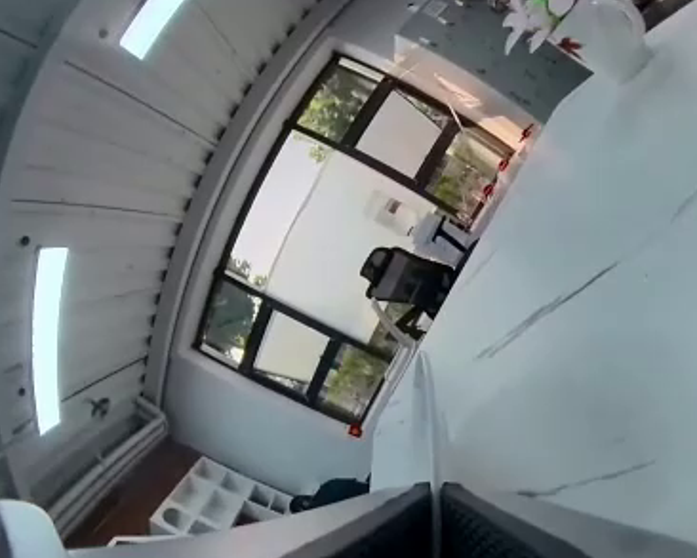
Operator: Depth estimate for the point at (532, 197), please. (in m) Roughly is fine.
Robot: 0.3 m
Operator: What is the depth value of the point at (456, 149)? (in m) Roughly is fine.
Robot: 3.0 m
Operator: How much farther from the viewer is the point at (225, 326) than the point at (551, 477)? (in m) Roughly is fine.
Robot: 3.4 m
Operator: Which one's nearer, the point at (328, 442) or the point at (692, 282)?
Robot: The point at (692, 282)
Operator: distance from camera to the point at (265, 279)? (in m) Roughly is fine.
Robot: 3.3 m
